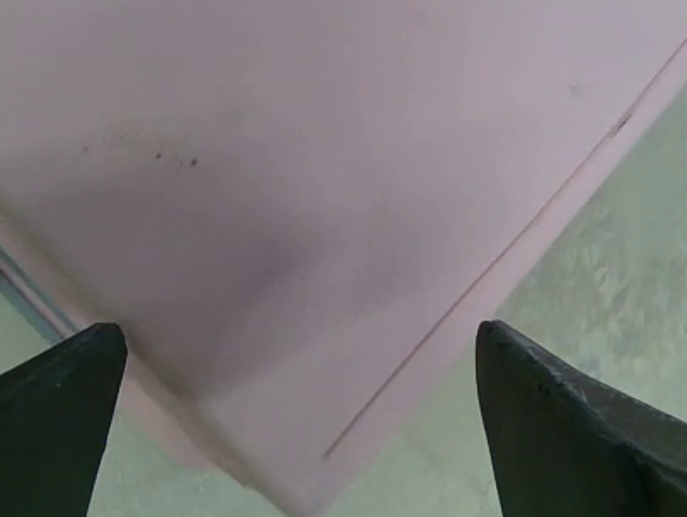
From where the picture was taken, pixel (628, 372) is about 38.0 cm away.
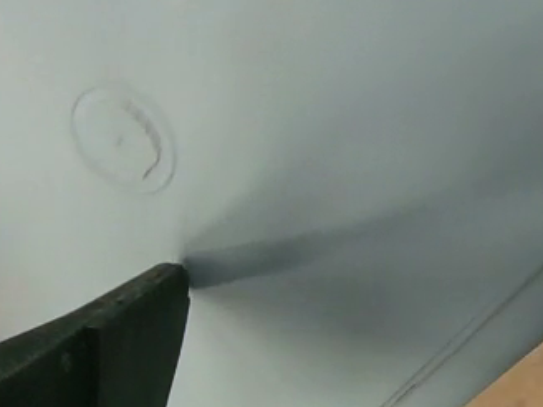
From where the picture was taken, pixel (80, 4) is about 13.4 cm away.
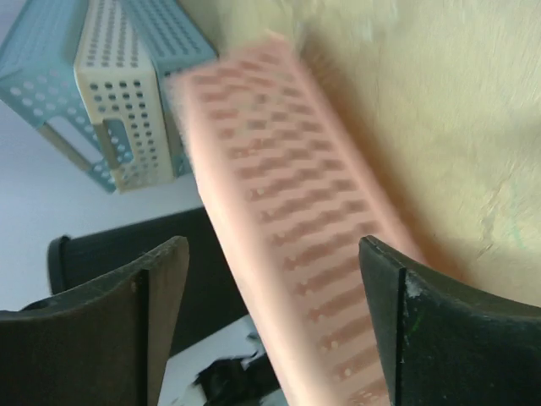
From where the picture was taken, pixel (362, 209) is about 20.3 cm away.
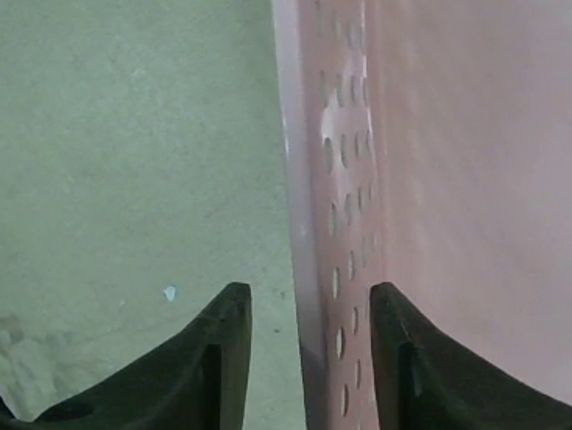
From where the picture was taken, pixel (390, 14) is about 19.7 cm away.
